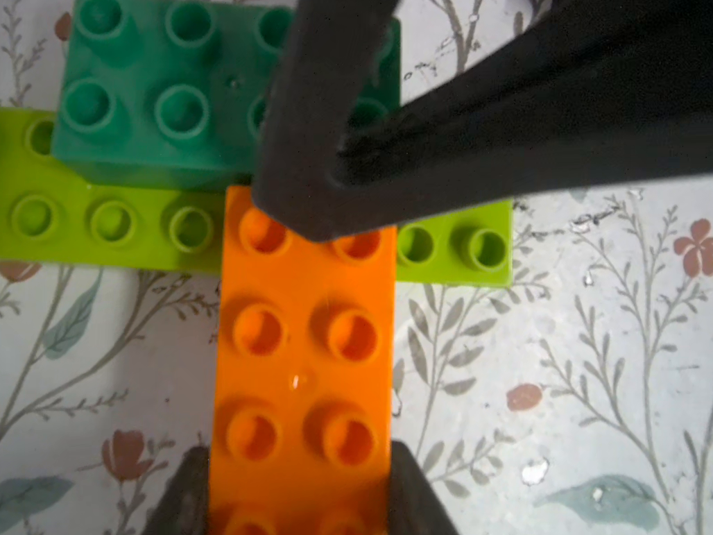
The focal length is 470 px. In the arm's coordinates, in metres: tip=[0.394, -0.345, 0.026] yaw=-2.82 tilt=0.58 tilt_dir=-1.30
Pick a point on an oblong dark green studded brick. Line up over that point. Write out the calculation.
Oblong dark green studded brick: at (160, 100)
Where the gripper would land: (304, 465)
Offset right in the picture ≈ -0.026 m
Offset up in the picture ≈ 0.067 m
Picture right, in the arm's axes = (cos(yaw), sin(yaw)) = (cos(-2.82), sin(-2.82)) = (-0.949, -0.316)
Picture up, in the arm's axes = (-sin(yaw), cos(yaw)) = (0.316, -0.949)
Move = offset right × picture right + offset up × picture up = -0.026 × (-0.949, -0.316) + 0.067 × (0.316, -0.949) = (0.046, -0.055) m
New position = tip + move = (0.394, -0.345) + (0.046, -0.055) = (0.440, -0.400) m
Distance to move = √(0.046² + (-0.055)²) = 0.072 m
Lined up before the move (within 0.02 m)? 0.072 ≥ 0.02, so no
